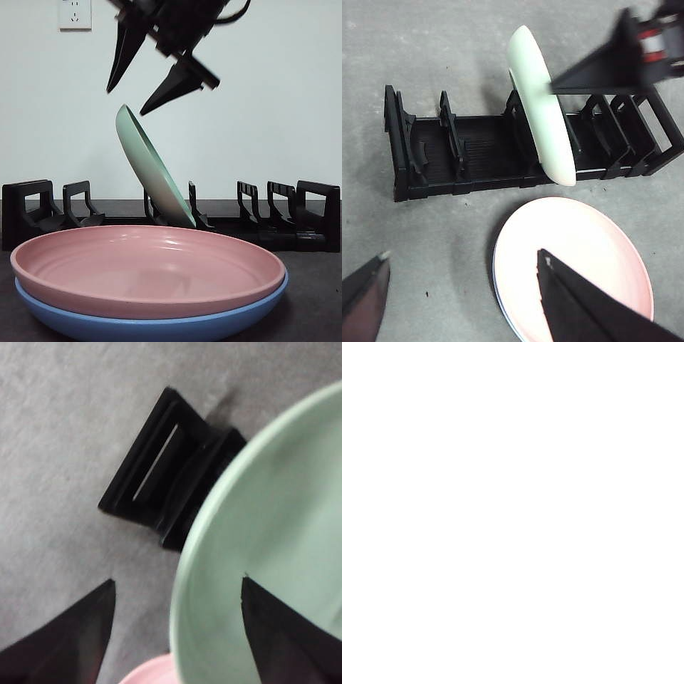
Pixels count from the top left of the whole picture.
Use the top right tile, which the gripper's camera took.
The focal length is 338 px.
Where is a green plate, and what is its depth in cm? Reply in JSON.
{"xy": [540, 112], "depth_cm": 32.8}
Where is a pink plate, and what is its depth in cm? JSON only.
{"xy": [579, 261], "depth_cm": 43.5}
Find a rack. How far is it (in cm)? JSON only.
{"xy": [473, 157], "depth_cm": 46.7}
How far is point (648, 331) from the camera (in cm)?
7.3
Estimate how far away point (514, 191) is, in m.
0.468
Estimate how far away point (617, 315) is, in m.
0.079
